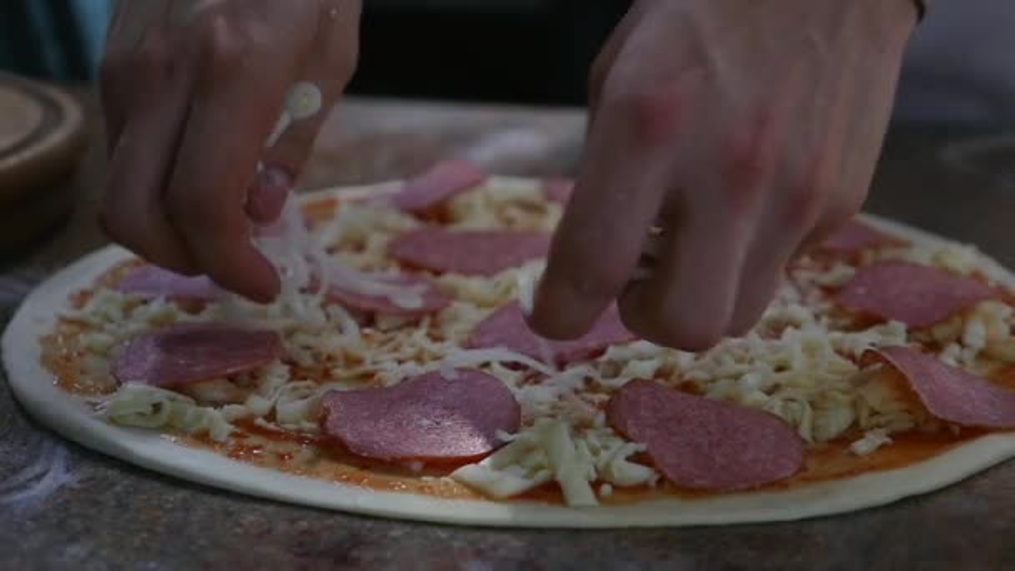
the depth at the surface at (696,279)? (Unit: centimetres)
56.5
Which is closer to the camera if you compare the surface at (453,279) and the round salami slice at (424,418)?
round salami slice at (424,418)
Check: the surface at (147,281) nearer than 46 centimetres to camera? (Y/N)
N
In this picture, how far from the camera is the surface at (204,478)? (Unit: centimetres)
62.0
